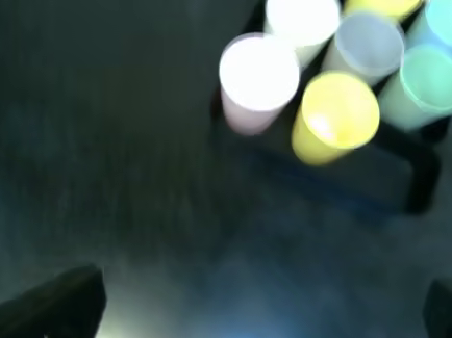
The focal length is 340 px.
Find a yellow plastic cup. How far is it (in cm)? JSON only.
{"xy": [335, 125], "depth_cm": 35.8}
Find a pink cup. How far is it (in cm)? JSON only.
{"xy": [259, 68], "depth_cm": 33.1}
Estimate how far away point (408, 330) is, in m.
0.35
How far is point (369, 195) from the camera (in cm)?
39.0
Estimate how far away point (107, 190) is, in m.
0.35
